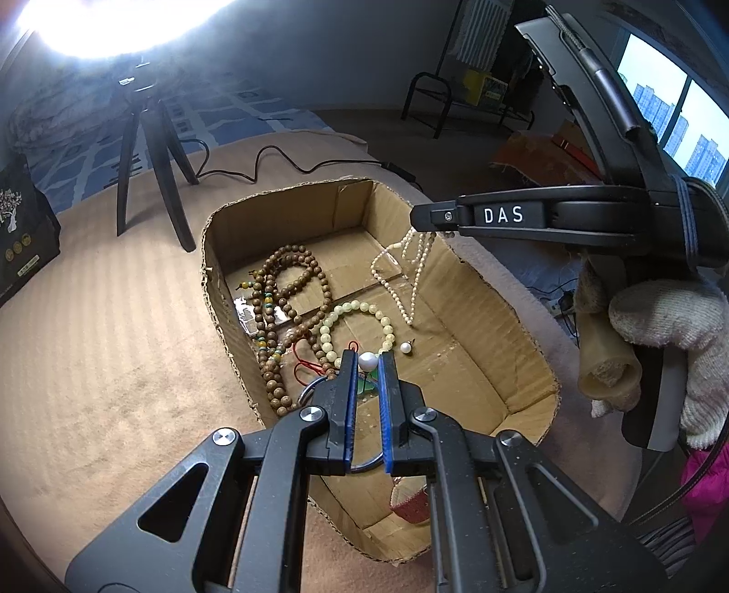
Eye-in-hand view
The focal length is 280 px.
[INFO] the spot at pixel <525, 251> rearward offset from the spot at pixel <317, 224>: 70cm.
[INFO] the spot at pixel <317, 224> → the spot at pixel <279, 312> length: 10cm.
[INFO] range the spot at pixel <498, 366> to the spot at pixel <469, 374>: 3cm.
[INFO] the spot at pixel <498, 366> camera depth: 21cm.
